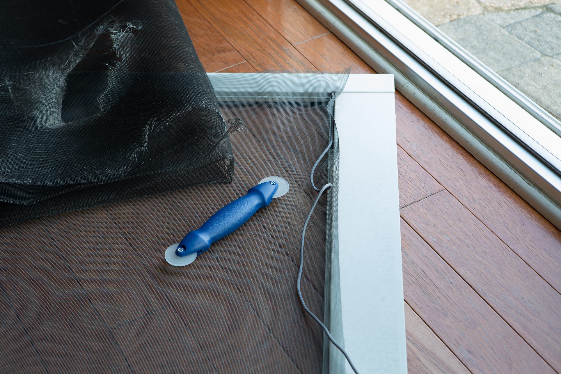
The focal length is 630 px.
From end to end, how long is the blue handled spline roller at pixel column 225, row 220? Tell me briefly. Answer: It's about 180 mm long.
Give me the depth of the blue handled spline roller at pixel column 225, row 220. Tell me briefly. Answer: Estimated at 793 mm.
